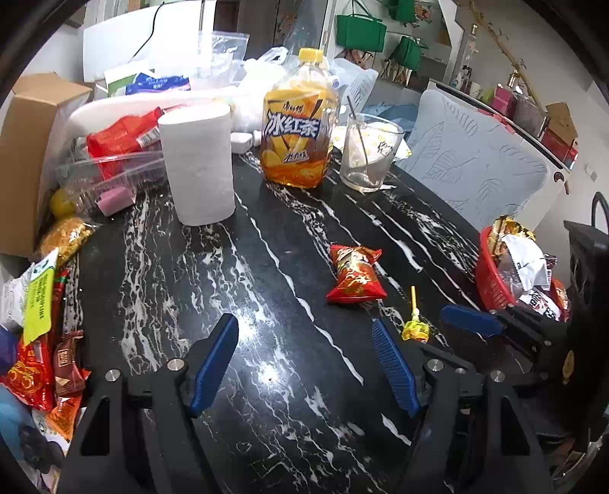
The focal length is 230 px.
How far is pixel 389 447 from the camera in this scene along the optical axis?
0.425ft

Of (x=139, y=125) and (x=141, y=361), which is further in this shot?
(x=139, y=125)

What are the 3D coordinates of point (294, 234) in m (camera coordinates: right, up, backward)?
(-0.011, 0.026, -0.266)

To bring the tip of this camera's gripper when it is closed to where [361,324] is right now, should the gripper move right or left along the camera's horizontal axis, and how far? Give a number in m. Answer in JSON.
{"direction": "right", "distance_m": 0.053}

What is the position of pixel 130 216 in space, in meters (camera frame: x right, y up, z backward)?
(-0.238, 0.057, -0.253)

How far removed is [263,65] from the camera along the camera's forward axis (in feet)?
1.082

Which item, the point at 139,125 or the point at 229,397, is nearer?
the point at 229,397

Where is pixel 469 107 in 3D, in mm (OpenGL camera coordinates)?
(1094, 986, -1004)

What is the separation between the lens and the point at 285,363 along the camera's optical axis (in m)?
0.172

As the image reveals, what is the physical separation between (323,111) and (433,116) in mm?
515

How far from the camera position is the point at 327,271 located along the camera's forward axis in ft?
0.784

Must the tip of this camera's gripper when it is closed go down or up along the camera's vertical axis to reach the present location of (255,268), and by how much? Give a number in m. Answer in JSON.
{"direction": "up", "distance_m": 0.024}

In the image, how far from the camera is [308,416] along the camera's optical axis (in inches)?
5.73

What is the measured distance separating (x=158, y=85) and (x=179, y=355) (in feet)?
1.551

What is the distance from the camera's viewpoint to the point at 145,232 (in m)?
0.239

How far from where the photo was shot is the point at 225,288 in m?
0.208

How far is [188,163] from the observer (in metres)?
0.195

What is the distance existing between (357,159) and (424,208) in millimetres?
144

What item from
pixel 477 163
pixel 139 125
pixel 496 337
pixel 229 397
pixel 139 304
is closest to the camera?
pixel 229 397

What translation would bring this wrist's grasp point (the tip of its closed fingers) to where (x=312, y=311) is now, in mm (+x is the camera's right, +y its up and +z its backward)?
(8, -14, -76)

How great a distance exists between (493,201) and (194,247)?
0.681 m

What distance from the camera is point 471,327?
15.2 cm

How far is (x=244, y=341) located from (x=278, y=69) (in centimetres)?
46.0

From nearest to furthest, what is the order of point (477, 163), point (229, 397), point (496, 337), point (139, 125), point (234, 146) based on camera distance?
point (229, 397)
point (496, 337)
point (139, 125)
point (234, 146)
point (477, 163)

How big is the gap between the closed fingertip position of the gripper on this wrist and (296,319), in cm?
7.2

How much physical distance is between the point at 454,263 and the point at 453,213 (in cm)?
14.5
